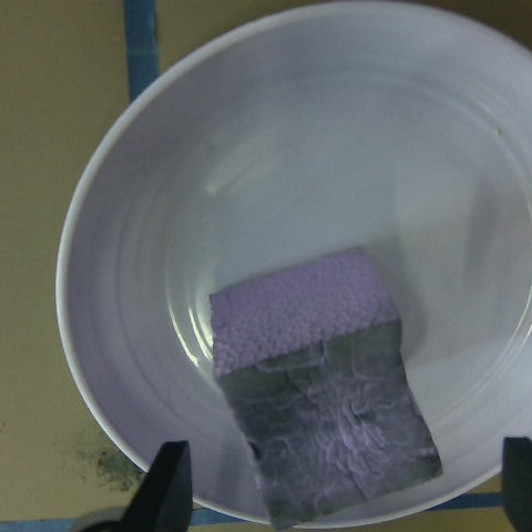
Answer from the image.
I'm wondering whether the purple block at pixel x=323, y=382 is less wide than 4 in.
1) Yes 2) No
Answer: 1
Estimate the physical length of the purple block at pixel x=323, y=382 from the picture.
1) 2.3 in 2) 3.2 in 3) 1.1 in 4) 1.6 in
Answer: 2
